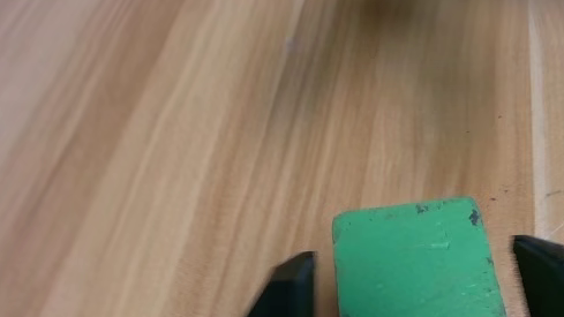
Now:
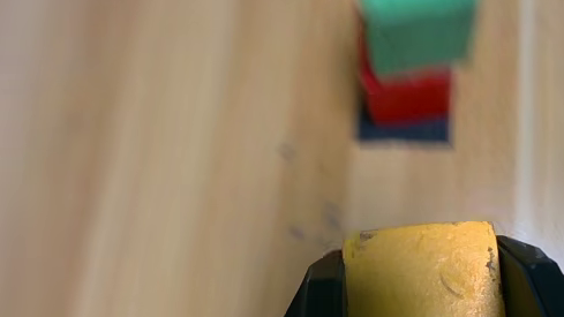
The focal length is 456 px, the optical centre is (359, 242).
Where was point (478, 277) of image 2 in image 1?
moved
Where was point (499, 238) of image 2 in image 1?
on the gripper
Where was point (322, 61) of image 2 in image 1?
hidden
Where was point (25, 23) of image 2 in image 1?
out of view
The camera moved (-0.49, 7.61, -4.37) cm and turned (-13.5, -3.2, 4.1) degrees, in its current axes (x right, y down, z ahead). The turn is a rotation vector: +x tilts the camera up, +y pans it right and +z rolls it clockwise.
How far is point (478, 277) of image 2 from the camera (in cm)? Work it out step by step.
Same point in image 1: it moved, so can't triangulate
Estimated depth: about 11.8 cm
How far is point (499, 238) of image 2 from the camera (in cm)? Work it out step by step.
Same point in image 1: it moves with the camera, so can't triangulate
Estimated depth: about 12.6 cm
